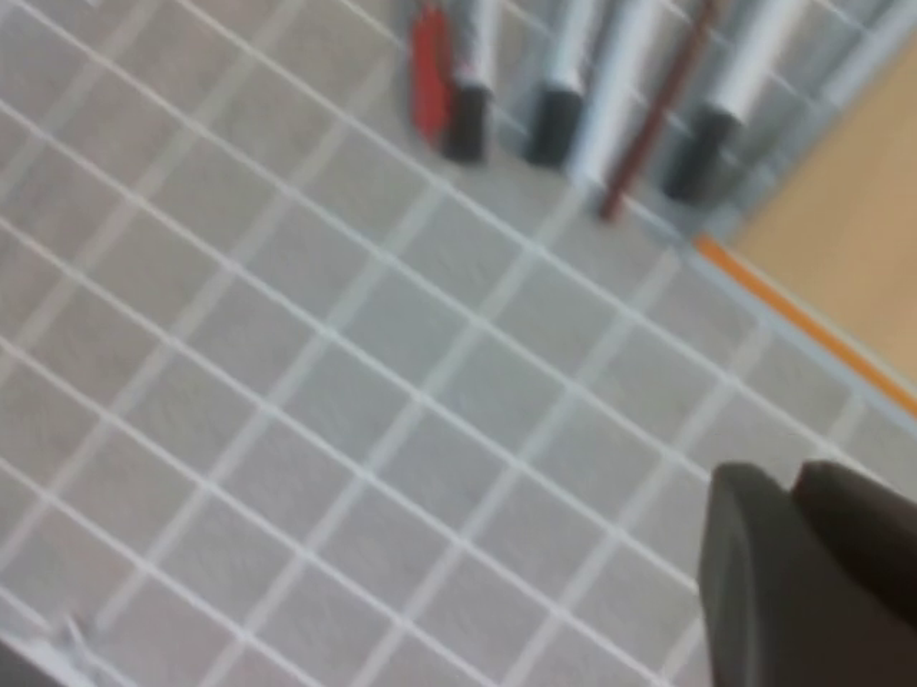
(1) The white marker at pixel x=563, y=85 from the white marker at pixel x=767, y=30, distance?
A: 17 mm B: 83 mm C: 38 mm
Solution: B
